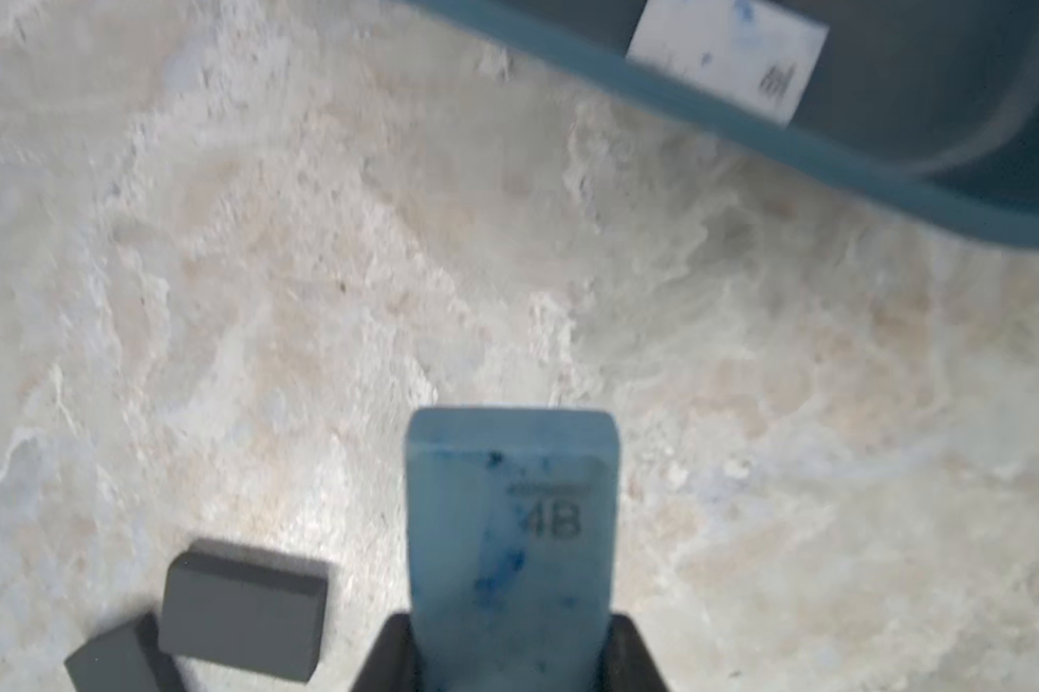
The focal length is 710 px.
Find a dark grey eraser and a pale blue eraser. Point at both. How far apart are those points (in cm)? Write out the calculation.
Dark grey eraser: pixel (240, 612), depth: about 19.8 cm
Pale blue eraser: pixel (508, 471), depth: about 8.2 cm
Offset across the image: about 10.3 cm
Depth offset = 19.8 - 8.2 = 11.6 cm
Distance = sqrt(offset across the image^2 + depth offset^2) = sqrt(10.3^2 + 11.6^2) = 15.5 cm
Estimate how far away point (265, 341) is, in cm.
20.5
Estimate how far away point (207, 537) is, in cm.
20.8
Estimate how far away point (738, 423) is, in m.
0.192
